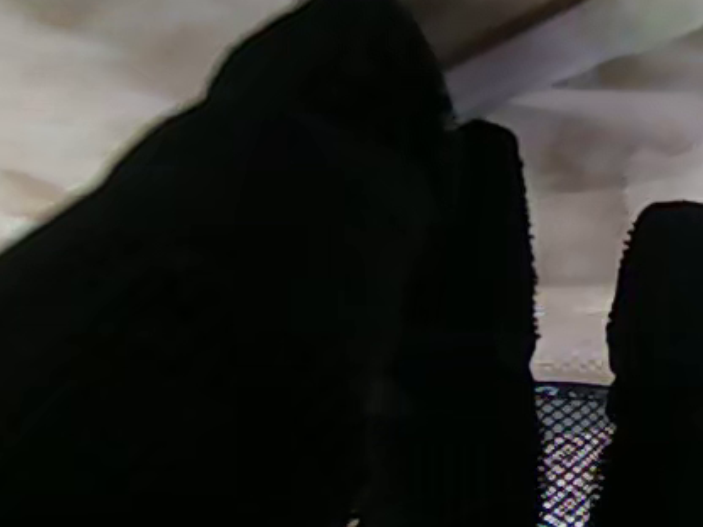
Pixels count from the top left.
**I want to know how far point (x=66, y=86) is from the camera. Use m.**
Somewhere near 0.125 meters.

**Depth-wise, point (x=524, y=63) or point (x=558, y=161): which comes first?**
Point (x=524, y=63) is closer to the camera.

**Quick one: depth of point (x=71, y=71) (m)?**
Roughly 0.121 meters.

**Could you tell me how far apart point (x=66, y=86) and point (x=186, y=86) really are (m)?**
My estimate is 0.014 meters.

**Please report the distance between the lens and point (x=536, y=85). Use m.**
Roughly 0.114 meters from the viewpoint.

